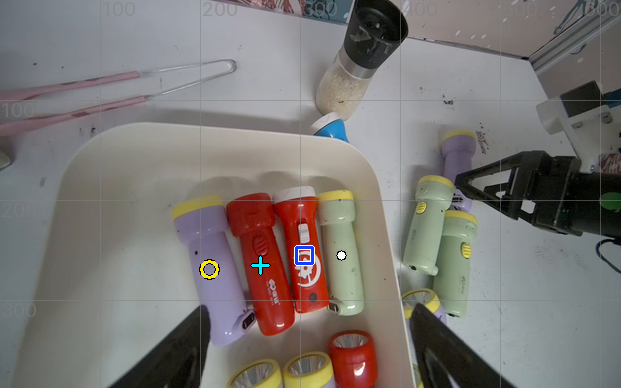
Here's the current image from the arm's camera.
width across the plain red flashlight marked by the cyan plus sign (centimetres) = 3.4
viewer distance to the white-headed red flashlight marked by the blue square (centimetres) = 21.5
